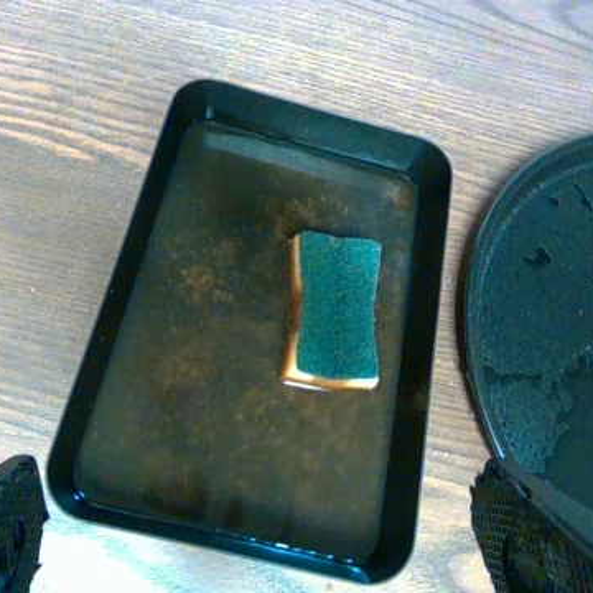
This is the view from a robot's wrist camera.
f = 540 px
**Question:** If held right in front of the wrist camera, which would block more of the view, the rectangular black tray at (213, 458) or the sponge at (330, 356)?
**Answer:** the rectangular black tray

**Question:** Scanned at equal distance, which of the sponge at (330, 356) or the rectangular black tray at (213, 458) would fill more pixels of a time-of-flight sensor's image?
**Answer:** the rectangular black tray

